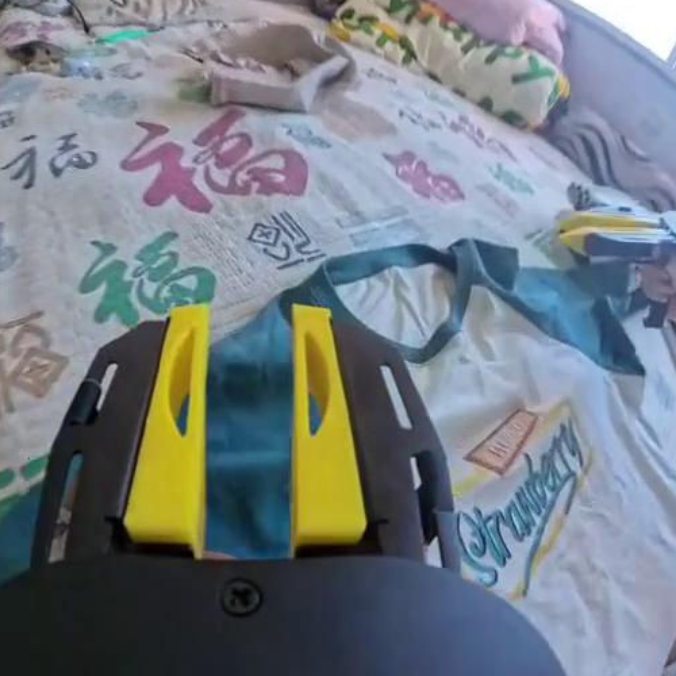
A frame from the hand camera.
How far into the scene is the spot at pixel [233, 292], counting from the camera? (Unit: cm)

about 29.3 centimetres

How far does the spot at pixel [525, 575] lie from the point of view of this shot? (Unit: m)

about 0.245 metres

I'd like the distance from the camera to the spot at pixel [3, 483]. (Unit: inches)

about 6.2 inches

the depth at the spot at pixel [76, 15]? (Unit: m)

about 0.576 metres

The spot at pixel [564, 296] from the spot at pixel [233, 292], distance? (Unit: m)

about 0.418 metres

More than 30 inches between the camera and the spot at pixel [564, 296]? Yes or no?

no

